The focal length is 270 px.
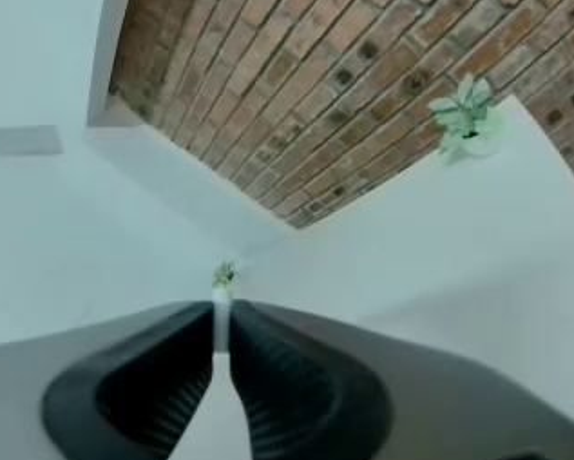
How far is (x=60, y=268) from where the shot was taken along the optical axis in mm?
626

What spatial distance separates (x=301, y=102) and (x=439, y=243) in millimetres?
442

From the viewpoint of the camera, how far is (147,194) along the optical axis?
72.0 cm

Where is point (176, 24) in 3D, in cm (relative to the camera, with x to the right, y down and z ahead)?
(-24.9, -48.8, 49.4)

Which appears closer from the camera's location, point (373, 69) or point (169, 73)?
point (373, 69)

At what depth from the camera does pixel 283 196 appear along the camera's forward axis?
2.859ft

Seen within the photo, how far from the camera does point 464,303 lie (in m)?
0.272

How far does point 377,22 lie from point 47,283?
40.53 inches

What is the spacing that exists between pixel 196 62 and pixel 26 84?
598 mm

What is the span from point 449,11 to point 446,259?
0.444 metres

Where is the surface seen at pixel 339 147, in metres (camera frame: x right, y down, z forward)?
(0.138, -0.204, 0.683)

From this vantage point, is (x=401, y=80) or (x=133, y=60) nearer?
(x=401, y=80)

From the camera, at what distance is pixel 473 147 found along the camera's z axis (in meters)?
0.318

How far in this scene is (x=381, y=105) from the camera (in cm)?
57.2

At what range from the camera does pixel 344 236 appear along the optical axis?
20.16 inches

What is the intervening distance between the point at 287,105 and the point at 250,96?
0.095m

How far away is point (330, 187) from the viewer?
796mm

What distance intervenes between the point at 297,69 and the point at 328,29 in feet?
0.370

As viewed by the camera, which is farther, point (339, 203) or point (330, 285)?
point (339, 203)

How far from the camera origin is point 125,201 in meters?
0.787

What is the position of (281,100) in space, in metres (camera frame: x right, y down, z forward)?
(-0.004, -0.310, 0.615)
